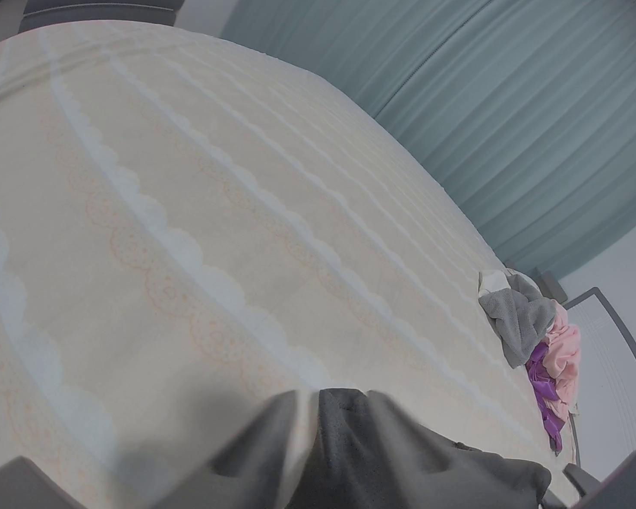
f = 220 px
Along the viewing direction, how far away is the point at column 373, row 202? The depth is 0.269 metres.
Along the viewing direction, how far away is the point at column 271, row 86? The depth is 0.359 metres.
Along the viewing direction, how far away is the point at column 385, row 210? The depth is 0.277 metres.
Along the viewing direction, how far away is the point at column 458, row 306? The depth is 0.245 metres.
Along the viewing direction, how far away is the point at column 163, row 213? The depth is 0.106 metres.
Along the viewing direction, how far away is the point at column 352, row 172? The depth is 0.291 metres.
